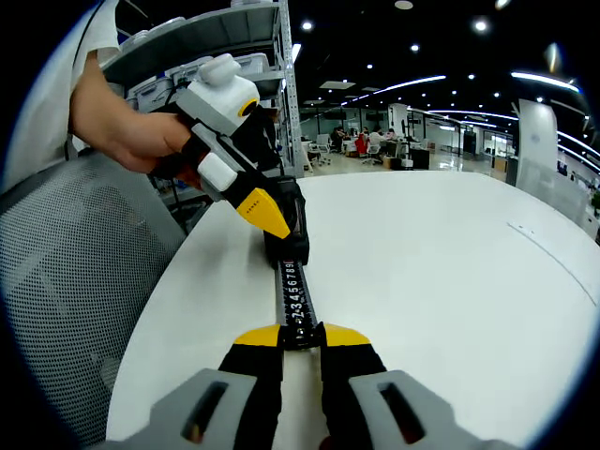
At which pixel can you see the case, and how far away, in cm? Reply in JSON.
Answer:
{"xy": [296, 246], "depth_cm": 19.0}

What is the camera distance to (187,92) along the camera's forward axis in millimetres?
127

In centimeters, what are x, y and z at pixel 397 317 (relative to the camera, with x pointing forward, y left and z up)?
(13.2, -7.3, -6.7)

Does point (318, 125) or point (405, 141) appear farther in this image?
point (318, 125)

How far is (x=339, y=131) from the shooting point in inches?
213.12

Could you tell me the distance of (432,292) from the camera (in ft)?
0.481

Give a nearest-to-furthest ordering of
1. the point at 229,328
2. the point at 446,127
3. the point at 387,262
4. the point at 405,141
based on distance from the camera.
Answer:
the point at 229,328, the point at 387,262, the point at 405,141, the point at 446,127

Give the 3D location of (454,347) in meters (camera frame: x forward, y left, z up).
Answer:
(0.093, -0.108, -0.083)

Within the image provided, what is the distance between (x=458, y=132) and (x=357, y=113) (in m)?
3.430

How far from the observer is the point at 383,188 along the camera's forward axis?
429 millimetres

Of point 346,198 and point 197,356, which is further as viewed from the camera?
point 346,198

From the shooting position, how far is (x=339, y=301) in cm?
15.7

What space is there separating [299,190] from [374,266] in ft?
0.361

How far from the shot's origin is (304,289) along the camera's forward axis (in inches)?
6.15

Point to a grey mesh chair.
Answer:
(84, 309)

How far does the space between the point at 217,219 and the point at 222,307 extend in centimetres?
22.8

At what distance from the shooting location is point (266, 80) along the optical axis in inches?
30.74

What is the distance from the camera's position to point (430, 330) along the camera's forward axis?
0.371 ft

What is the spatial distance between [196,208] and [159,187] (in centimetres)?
34.8
